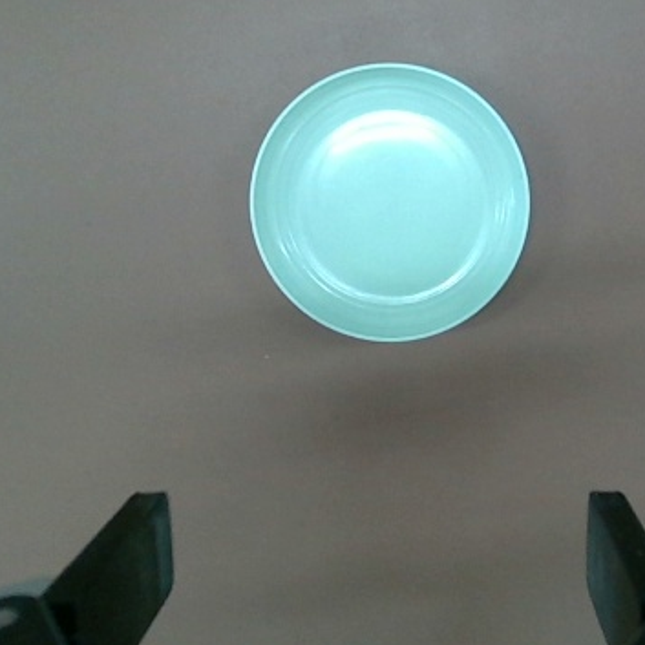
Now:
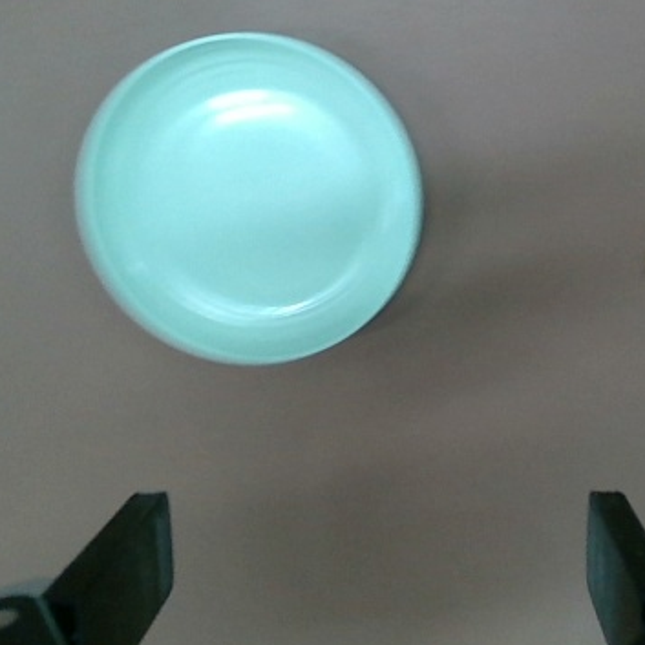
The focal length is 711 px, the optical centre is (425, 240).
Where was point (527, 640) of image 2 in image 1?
[577, 628]
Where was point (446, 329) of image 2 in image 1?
[535, 330]
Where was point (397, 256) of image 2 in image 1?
[505, 260]
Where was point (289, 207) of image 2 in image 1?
[417, 211]
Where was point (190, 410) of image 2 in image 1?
[307, 380]
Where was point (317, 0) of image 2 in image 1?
[459, 45]
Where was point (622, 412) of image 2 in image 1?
out of view
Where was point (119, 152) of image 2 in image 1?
[286, 151]
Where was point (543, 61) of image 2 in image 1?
[639, 111]
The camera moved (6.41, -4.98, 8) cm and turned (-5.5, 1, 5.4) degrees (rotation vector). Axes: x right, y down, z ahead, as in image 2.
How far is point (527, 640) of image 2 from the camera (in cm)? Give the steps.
Match in image 1: (577, 628)
Lens distortion: small
Corrected for the turn = (577, 628) rotated by (5.5, -1, -5.4) degrees = (589, 528)
Disparity in y = 528 - 640 = -112 px
Pixels from centre = 528 - 240 = 288 px
Depth = (focal length * move down - pixels from centre * move ahead) / disparity = (711 * (-4.98) - 288 * 8) / (-112) = (-3540.78 - 2304) / (-112) = -5844.78 / (-112) = 52.2 cm
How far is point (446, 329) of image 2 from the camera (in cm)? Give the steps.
Match in image 1: (535, 330)
Lens distortion: small
Corrected for the turn = (535, 330) rotated by (5.5, -1, -5.4) degrees = (526, 251)
Disparity in x = 526 - 446 = 80 px
Pixels from centre = 526 - 425 = 101 px
Depth = (focal length * move right - pixels from centre * move ahead) / disparity = (711 * 6.41 - 101 * 8) / 80 = (4557.51 - 808) / 80 = 3749.51 / 80 = 46.9 cm
